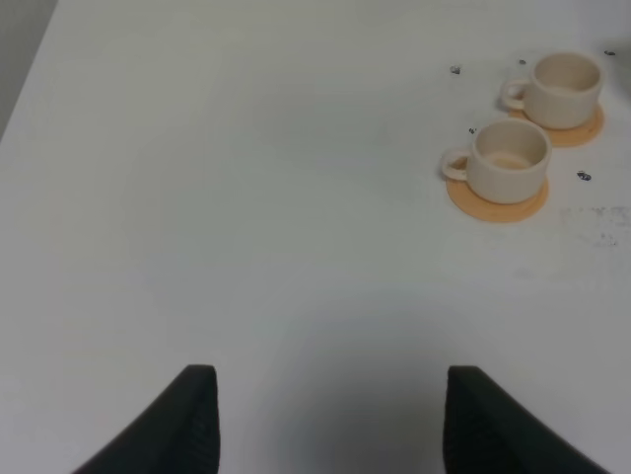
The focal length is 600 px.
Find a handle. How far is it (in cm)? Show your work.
Position in the image: (458, 175)
Edge pixels: (451, 179), (457, 149)
Span in pixels = sqrt((457 - 451)^2 + (179 - 149)^2) = 31 px
Actual span: about 2.1 cm
Depth = focal length * actual span / span in pixels = 600 * 2.1 / 31 = 40.6 cm
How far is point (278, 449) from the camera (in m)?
0.326
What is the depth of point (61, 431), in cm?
34.1
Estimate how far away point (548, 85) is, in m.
0.447
